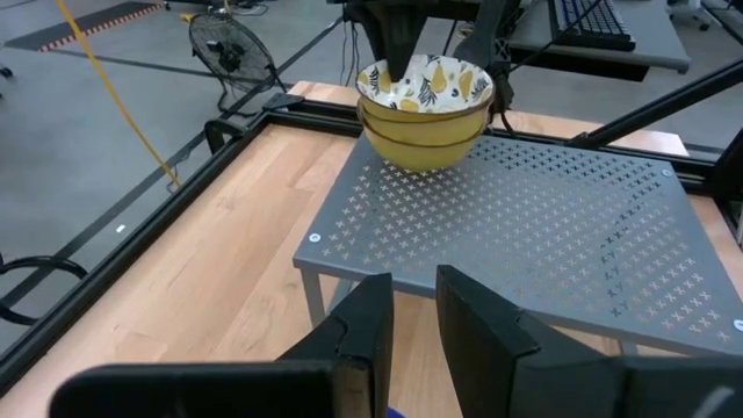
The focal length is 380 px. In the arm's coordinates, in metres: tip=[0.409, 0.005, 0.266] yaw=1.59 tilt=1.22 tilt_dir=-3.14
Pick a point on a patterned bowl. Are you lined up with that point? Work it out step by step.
Patterned bowl: pixel (424, 99)
Spot straight below the gripper: below the image
Offset right in the image ≈ 0.043 m
Offset up in the image ≈ 0.292 m
Image right, in the arm's axes = (cos(yaw), sin(yaw)) = (cos(1.59), sin(1.59)) = (-0.019, 1.000)
Image up, in the arm's axes = (-sin(yaw), cos(yaw)) = (-1.000, -0.019)
Move = offset right · image right + offset up · image up = 0.043 · (-0.019, 1.000) + 0.292 · (-1.000, -0.019) = (-0.293, 0.037) m
Goal = tip + move = (0.409, 0.005) + (-0.293, 0.037) = (0.116, 0.042) m
Distance to move = √((-0.293)² + 0.037²) = 0.295 m
Lined up (within 0.02 m)? 0.295 ≥ 0.02, so no
